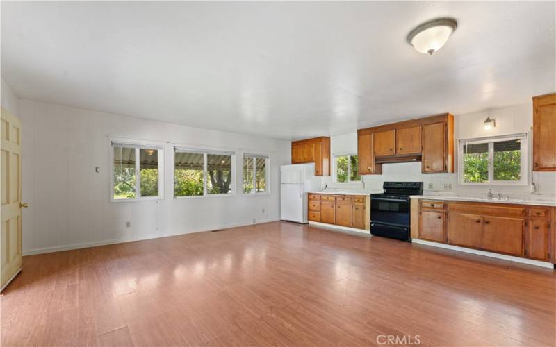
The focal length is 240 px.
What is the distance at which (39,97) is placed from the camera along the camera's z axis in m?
3.74

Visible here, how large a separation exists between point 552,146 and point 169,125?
6.62 metres

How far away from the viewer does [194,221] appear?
18.4 feet

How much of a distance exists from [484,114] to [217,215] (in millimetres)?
5858

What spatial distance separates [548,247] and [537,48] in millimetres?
2787

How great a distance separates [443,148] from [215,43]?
440 cm

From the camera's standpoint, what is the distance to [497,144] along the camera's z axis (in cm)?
428

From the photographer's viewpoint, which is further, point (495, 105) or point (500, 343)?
point (495, 105)

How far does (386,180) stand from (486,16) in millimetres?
4139

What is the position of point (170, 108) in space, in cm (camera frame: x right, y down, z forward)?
(-189, -114, 424)

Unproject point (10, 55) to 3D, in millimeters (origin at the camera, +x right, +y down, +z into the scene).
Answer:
(-2680, -1178, 2414)

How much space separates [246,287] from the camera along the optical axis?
2764 mm

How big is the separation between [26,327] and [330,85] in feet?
12.9

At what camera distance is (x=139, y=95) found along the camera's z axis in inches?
141

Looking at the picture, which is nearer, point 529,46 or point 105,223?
point 529,46

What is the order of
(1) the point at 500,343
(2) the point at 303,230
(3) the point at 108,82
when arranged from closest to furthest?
(1) the point at 500,343 < (3) the point at 108,82 < (2) the point at 303,230

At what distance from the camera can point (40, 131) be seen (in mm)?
3979

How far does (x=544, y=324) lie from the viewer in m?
2.05

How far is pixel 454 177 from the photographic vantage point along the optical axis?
15.3 feet

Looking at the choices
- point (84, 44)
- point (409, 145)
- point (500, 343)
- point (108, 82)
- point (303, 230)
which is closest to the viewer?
point (500, 343)

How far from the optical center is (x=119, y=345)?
181 centimetres

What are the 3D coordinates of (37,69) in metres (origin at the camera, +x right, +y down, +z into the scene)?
(-2.72, -1.18, 2.73)
